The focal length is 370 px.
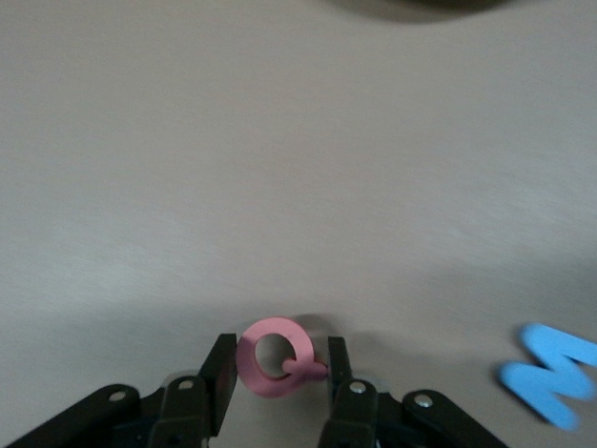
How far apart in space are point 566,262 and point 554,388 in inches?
2.16

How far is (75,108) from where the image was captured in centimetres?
21.3

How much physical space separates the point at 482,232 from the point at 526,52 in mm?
92

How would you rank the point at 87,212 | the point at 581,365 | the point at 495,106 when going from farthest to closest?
the point at 87,212, the point at 495,106, the point at 581,365

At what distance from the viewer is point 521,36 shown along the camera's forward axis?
181 mm

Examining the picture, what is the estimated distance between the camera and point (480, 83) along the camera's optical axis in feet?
0.593

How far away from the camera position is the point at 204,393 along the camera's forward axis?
0.113 metres

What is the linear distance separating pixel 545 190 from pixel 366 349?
4.40 inches

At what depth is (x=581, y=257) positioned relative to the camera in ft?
0.536

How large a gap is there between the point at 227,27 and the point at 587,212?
0.670 ft

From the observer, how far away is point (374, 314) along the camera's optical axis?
0.569 feet

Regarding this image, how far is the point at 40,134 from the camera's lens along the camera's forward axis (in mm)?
214

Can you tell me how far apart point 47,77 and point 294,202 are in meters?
0.167

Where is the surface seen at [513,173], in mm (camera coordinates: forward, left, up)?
(173, -102, 24)

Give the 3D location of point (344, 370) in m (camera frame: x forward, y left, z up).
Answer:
(0.130, -0.016, -0.052)

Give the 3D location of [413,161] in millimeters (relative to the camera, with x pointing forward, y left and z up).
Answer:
(180, -56, 31)

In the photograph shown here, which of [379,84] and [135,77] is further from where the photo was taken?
[135,77]

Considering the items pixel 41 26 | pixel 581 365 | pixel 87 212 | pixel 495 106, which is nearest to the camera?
pixel 581 365

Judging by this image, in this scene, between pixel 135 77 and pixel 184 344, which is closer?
pixel 184 344

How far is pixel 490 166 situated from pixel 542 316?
7.3 cm

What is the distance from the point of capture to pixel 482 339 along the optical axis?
165 millimetres

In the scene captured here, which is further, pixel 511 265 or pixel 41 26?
pixel 41 26

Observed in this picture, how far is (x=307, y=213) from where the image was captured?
18.5cm
